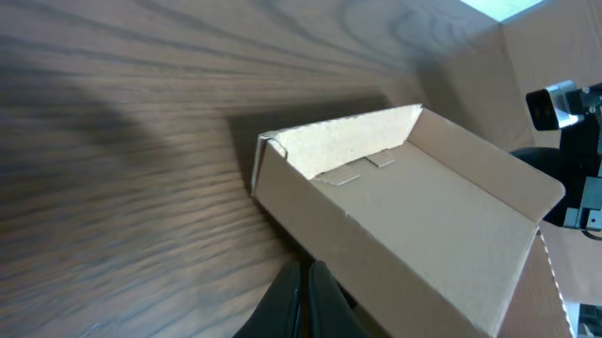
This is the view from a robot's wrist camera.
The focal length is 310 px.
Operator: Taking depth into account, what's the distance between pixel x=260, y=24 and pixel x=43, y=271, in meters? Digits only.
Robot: 0.193
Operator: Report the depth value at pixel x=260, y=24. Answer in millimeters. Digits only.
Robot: 223
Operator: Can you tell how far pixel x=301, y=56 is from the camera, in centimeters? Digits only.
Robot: 24.7
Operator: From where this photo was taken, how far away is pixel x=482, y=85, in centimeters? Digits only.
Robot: 60.5
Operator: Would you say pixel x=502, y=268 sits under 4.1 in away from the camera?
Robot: no
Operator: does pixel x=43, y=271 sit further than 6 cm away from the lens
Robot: yes
